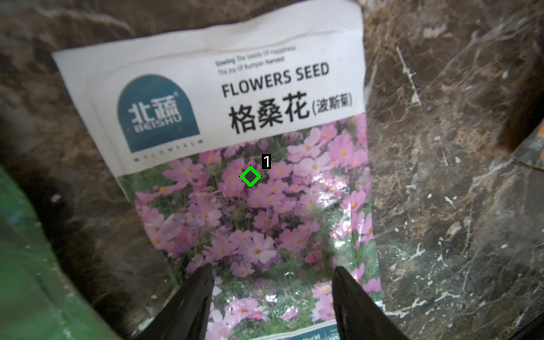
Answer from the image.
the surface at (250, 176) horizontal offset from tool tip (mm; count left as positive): +8
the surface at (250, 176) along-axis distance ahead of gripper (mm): 12
